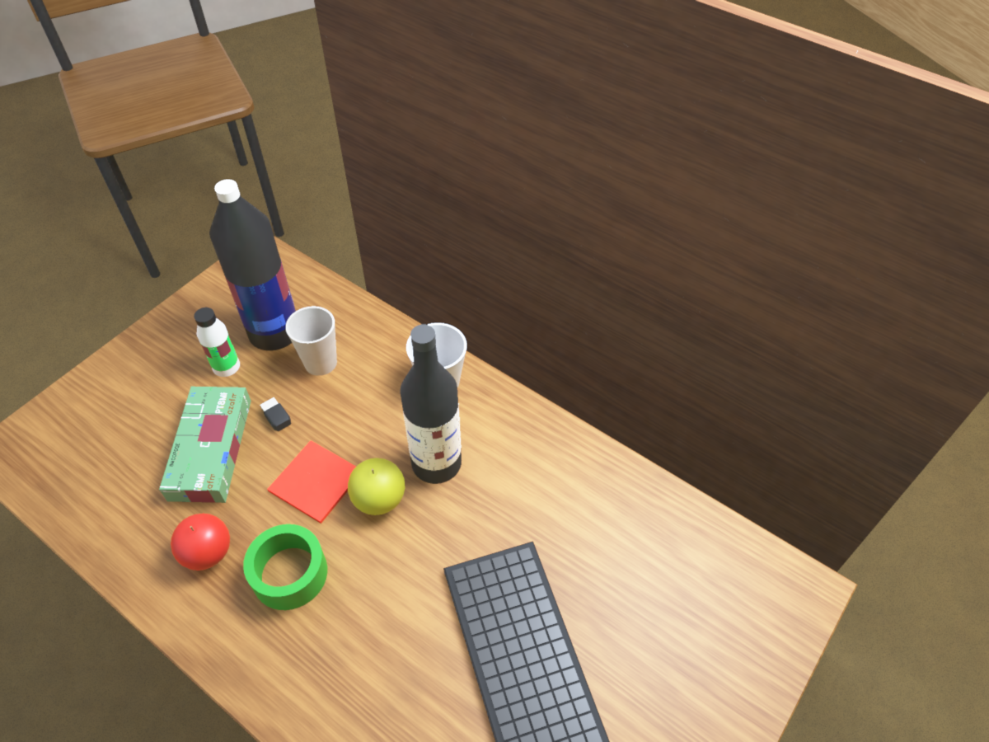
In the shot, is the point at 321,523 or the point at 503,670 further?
the point at 321,523

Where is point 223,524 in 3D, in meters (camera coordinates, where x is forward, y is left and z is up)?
(1.103, 0.370, -0.210)

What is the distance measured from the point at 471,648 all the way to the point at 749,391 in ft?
2.082

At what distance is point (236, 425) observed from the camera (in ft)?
3.991

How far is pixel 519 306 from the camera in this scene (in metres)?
1.591

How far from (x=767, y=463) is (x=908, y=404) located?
325 mm

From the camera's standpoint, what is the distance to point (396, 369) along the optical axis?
4.336ft

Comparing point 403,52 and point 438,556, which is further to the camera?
point 403,52

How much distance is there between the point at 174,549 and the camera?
1072 millimetres

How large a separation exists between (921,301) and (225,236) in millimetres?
943

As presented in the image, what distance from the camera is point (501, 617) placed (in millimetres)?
1055

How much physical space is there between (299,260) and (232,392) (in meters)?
0.327

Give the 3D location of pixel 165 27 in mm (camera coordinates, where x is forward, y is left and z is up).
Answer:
(3070, 1253, 1306)

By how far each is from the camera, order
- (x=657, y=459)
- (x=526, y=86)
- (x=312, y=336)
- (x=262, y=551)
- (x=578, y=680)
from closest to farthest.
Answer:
(x=578, y=680) → (x=262, y=551) → (x=526, y=86) → (x=312, y=336) → (x=657, y=459)

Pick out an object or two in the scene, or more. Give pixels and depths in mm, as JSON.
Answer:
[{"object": "bottle", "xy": [431, 411], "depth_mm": 1045}]

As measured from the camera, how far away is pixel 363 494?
1111 mm

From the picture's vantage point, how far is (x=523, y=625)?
3.441ft

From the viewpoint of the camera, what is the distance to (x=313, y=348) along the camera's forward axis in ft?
4.079
